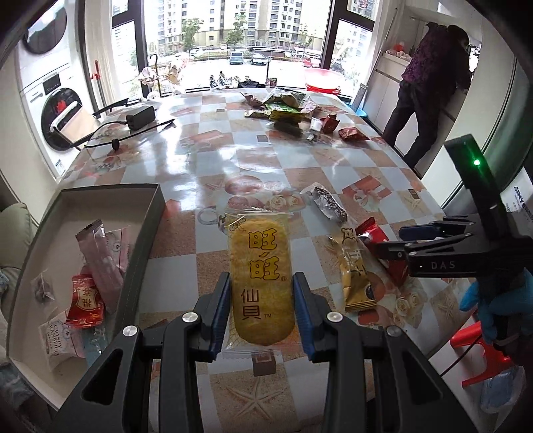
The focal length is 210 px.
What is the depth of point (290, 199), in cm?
26.5
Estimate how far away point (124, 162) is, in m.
0.299
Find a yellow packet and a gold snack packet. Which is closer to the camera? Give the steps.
Yellow packet: pixel (258, 236), depth ~ 12.5 cm
Gold snack packet: pixel (358, 293), depth ~ 18.6 cm
Comparison: 12.5 < 18.6
Closer: yellow packet
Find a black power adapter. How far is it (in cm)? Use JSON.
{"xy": [145, 116], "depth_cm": 37.4}
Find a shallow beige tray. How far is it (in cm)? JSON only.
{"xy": [121, 206], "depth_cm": 23.1}
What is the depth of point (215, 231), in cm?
22.7
